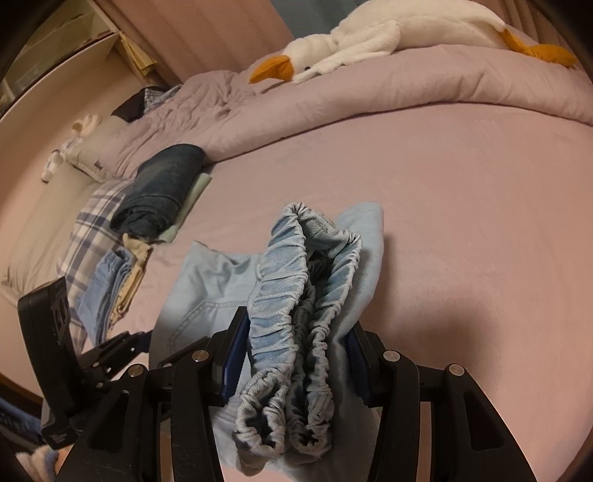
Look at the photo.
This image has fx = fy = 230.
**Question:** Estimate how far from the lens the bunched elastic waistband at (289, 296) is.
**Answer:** The camera is 9.1 centimetres from the bunched elastic waistband at (289, 296).

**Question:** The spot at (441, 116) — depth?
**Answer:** Somewhere near 22.2 centimetres.

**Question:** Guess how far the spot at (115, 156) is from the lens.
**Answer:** I'd say 55.3 centimetres.

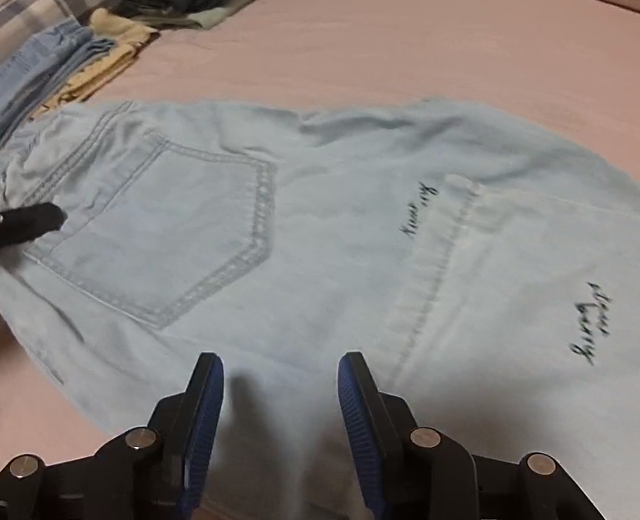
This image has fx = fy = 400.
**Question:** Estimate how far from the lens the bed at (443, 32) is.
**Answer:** The camera is 27.5 centimetres from the bed at (443, 32).

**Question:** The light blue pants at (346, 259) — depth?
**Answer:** Somewhere near 16.1 centimetres.

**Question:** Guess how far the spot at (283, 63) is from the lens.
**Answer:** I'd say 27.8 centimetres.

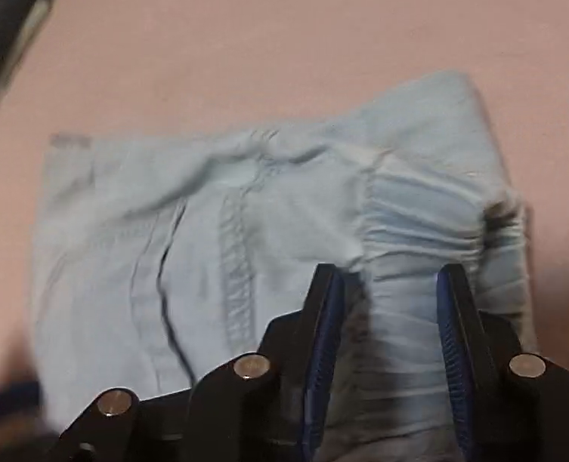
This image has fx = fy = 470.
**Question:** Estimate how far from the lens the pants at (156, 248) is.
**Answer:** The camera is 15.6 centimetres from the pants at (156, 248).

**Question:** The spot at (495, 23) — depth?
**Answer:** Somewhere near 14.9 centimetres.

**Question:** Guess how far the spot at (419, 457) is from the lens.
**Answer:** I'd say 9.7 centimetres.

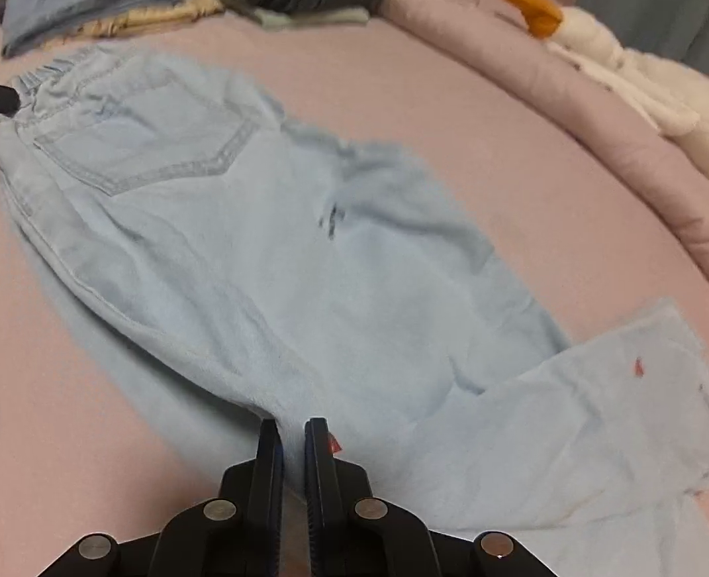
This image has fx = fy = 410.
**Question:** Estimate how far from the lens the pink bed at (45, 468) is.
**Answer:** The camera is 10.6 centimetres from the pink bed at (45, 468).

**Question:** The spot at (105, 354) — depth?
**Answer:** Somewhere near 12.0 centimetres.

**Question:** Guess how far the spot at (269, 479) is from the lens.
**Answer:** I'd say 8.1 centimetres.

